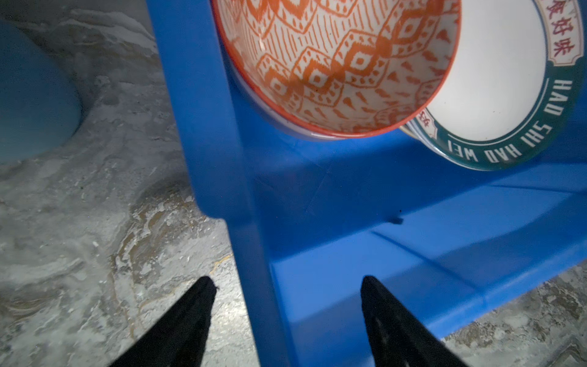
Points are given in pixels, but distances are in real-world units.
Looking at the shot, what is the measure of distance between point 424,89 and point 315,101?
61 millimetres

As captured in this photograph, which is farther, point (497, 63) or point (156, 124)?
point (497, 63)

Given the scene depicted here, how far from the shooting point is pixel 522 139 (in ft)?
0.59

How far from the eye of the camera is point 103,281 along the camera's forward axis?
14.8cm

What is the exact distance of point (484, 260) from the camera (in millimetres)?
122

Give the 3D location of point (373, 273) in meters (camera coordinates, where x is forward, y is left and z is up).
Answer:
(0.131, -0.054, -0.061)

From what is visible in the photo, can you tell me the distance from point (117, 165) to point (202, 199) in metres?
0.12

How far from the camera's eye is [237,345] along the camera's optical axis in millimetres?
170

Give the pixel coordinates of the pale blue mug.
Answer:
[31, 95]

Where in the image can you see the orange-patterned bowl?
(333, 63)

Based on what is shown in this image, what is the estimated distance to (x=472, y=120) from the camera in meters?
0.18

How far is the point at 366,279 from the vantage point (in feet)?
0.28

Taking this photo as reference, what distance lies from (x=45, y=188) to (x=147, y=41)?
119mm

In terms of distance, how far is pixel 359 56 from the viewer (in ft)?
0.46

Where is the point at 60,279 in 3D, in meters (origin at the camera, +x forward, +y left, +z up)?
(0.142, 0.157, -0.070)

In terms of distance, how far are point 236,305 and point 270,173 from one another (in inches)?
4.17

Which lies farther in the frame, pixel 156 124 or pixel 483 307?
pixel 156 124

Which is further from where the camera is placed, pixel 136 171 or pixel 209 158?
pixel 136 171

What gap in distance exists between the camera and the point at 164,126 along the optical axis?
0.512 feet
